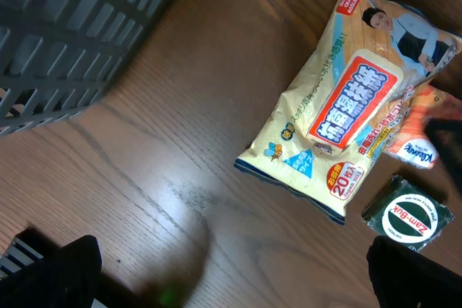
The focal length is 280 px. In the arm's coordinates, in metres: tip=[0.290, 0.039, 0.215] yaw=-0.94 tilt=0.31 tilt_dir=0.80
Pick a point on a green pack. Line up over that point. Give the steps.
Green pack: pixel (405, 215)
Going straight down, the gripper lands at: (240, 159)
Error right in the picture ≈ 0.173 m
Error up in the picture ≈ -0.056 m
Picture right, in the arm's axes = (cos(yaw), sin(yaw)) = (cos(-0.94), sin(-0.94)) = (0.590, -0.808)
Picture up, in the arm's axes = (-sin(yaw), cos(yaw)) = (0.808, 0.590)
Move = error right · picture right + error up · picture up = 0.173 · (0.590, -0.808) + (-0.056) · (0.808, 0.590) = (0.057, -0.173) m
Goal = tip + move = (0.290, 0.039) + (0.057, -0.173) = (0.347, -0.134) m
Distance to move = √(0.057² + (-0.173)²) = 0.182 m
Lined up before moving (within 0.02 m)? 0.182 ≥ 0.02, so no
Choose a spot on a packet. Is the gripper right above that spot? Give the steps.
Packet: pixel (364, 68)
Going straight down, the gripper lands at: (240, 159)
Error right in the picture ≈ 0.111 m
Error up in the picture ≈ 0.089 m
Picture right, in the arm's axes = (cos(yaw), sin(yaw)) = (cos(-0.94), sin(-0.94)) = (0.590, -0.808)
Picture up, in the arm's axes = (-sin(yaw), cos(yaw)) = (0.808, 0.590)
Move = error right · picture right + error up · picture up = 0.111 · (0.590, -0.808) + 0.089 · (0.808, 0.590) = (0.137, -0.037) m
Goal = tip + move = (0.290, 0.039) + (0.137, -0.037) = (0.427, 0.002) m
Distance to move = √(0.137² + (-0.037)²) = 0.142 m
Lined up (within 0.02 m)? 0.142 ≥ 0.02, so no
